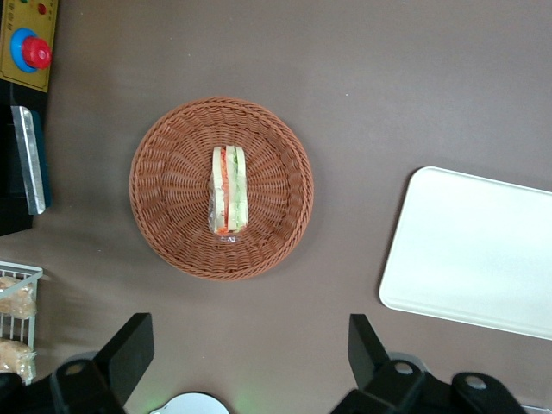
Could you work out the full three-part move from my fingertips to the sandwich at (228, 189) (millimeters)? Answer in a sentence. I'd say 61 mm left, 29 mm up and 344 mm forward.
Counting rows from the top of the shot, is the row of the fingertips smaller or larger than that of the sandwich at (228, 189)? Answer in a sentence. The row number is larger for the fingertips.
